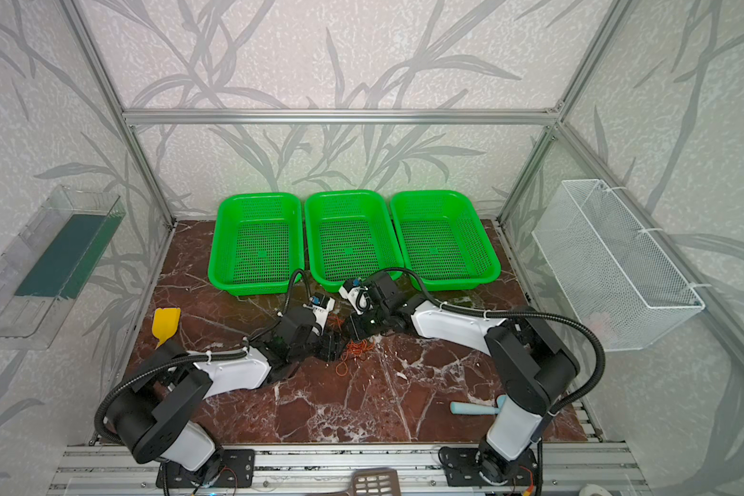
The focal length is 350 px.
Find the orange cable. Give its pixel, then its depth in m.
(370, 356), 0.920 m
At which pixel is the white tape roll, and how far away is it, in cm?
(588, 490), 71.9 cm
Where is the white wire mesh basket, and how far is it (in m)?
(634, 302), 0.621 m
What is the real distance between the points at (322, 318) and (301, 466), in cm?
32.2
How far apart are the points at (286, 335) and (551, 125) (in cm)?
92.7
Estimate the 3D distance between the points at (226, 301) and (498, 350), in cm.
75.5
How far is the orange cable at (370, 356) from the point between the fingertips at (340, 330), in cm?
10.4
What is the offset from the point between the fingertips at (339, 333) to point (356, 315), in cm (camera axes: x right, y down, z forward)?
3.7, -5.7, -5.5
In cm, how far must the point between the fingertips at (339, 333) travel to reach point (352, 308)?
8.9
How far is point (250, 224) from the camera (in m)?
1.216
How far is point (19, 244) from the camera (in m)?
0.660
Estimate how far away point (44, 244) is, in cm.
72.1
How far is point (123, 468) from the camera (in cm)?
76.4
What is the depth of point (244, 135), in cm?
103.0
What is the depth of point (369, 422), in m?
0.819
